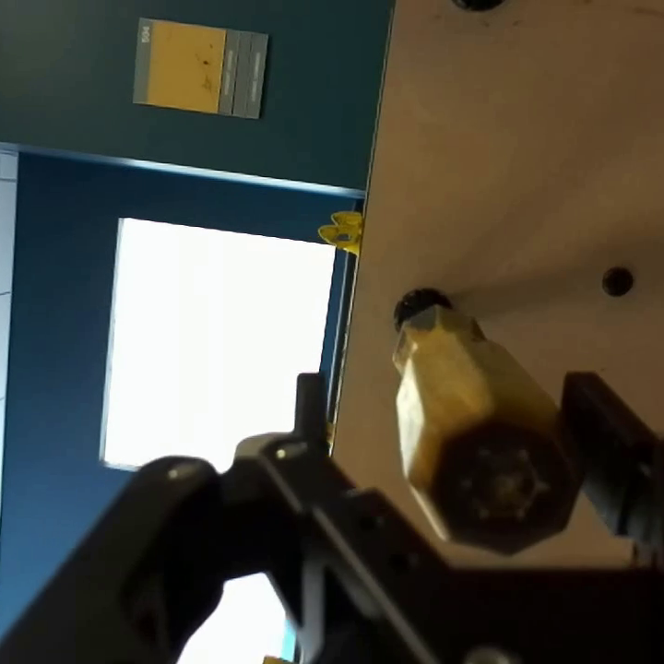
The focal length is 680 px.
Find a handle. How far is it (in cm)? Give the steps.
Position in the image: (451, 377)
Edges: (399, 441), (550, 397)
Span in pixels = √((550 - 399)² + (441 - 397)²) = 157 px
Real span ≈ 3.4 cm
Distance from the camera = focal length · real span / span in pixels = 680 · 3.4 / 157 = 14.7 cm
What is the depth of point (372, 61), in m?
1.772
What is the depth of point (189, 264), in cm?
286.3
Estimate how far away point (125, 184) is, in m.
2.802
